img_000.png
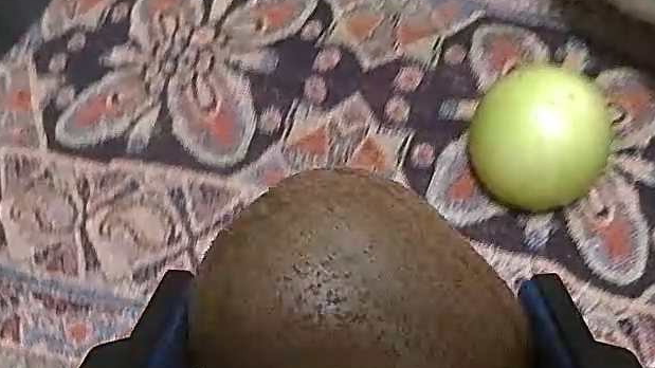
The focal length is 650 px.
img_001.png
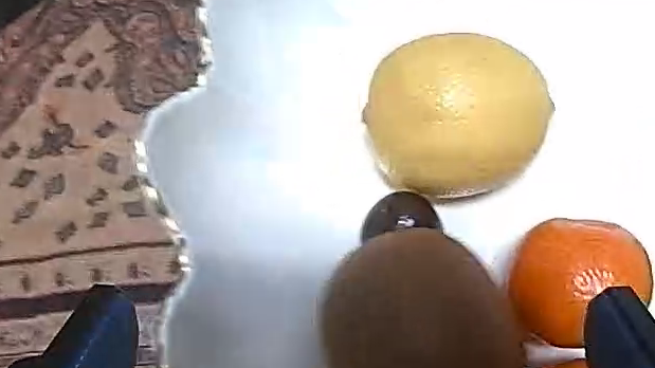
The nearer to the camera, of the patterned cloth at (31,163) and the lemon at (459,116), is the lemon.
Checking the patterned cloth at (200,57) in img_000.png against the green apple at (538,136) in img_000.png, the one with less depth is the green apple.
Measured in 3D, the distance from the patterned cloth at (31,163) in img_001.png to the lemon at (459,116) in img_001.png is 7in.
